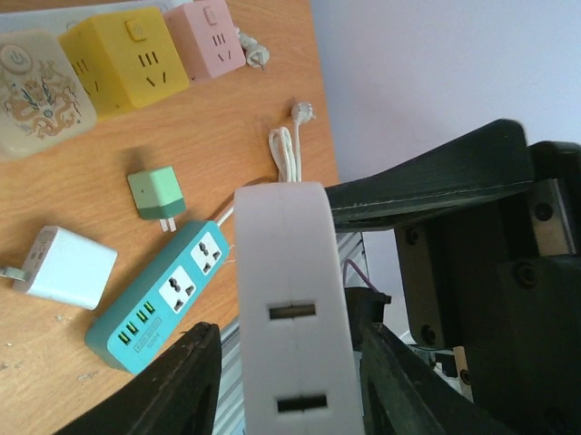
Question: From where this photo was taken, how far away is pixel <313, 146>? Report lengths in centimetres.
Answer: 64.8 cm

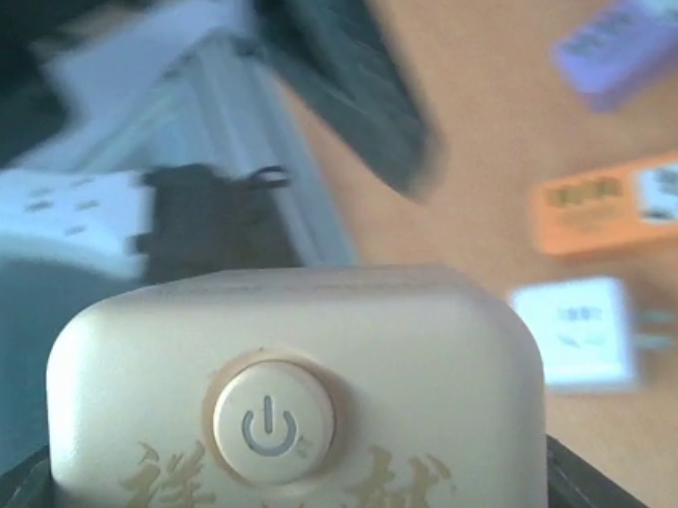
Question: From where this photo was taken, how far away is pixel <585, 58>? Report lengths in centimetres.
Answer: 41.8 cm

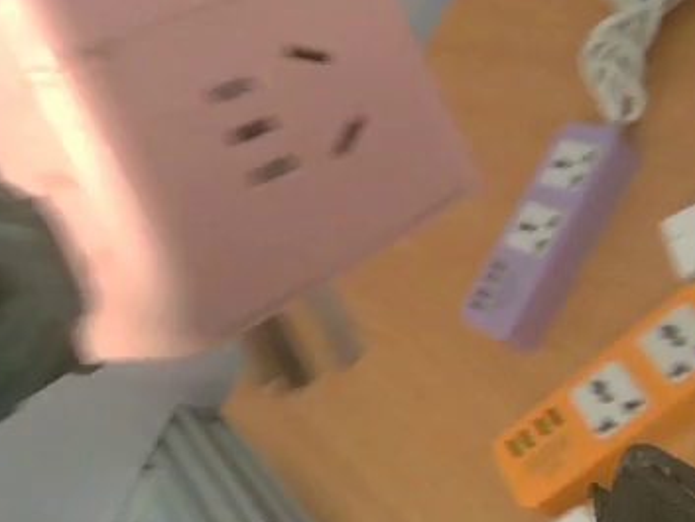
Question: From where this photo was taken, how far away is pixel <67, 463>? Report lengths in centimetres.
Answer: 79.4 cm

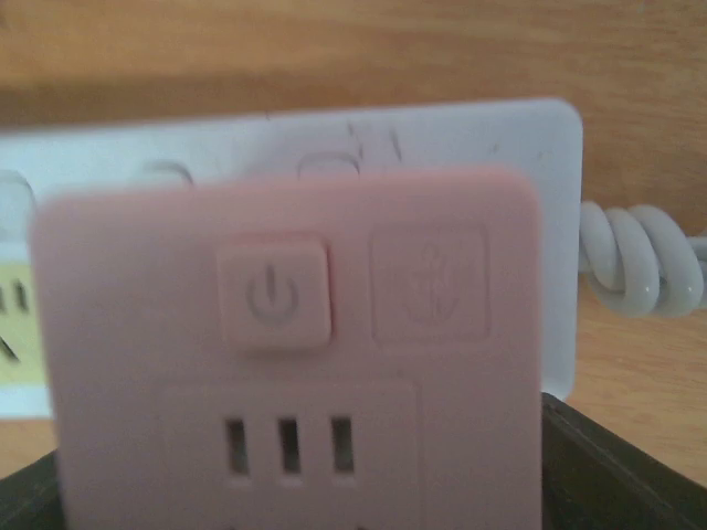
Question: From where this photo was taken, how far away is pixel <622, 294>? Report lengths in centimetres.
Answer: 11.1 cm

